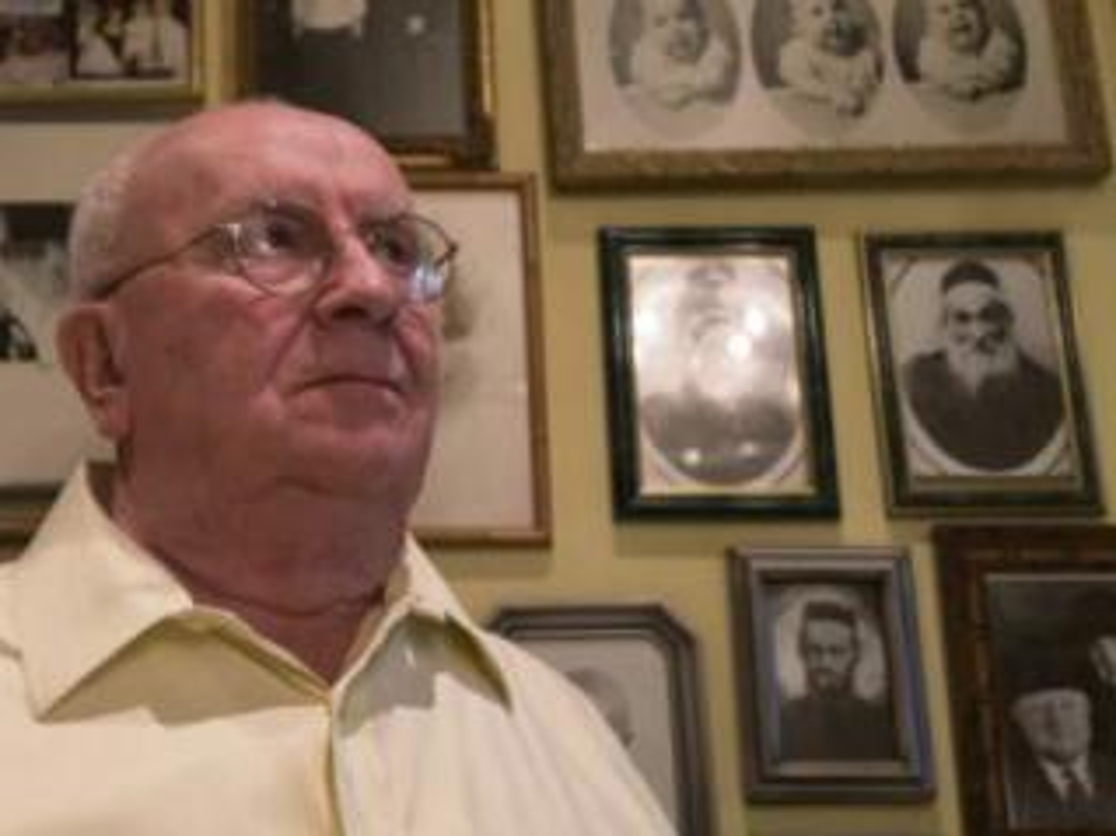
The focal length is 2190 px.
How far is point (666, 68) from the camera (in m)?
1.70
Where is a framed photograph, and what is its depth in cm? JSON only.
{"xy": [1, 218], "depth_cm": 166.9}
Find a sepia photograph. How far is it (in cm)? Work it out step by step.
Location: (715, 372)
Opposite edges: (690, 232), (739, 512)
Size in pixels = √((739 - 690)² + (512 - 232)²) = 284 px
True size ≈ 21.3 cm
Depth = focal length · true size / size in pixels = 2190 · 21.3 / 284 = 164.2 cm
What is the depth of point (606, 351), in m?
1.65
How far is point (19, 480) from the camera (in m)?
1.61
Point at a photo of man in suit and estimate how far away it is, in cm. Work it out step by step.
Location: (834, 694)
Opposite edges: (823, 599), (841, 760)
Size in pixels = √((841 - 823)² + (760 - 599)²) = 162 px
True size ≈ 11.7 cm
Depth = focal length · true size / size in pixels = 2190 · 11.7 / 162 = 158.2 cm
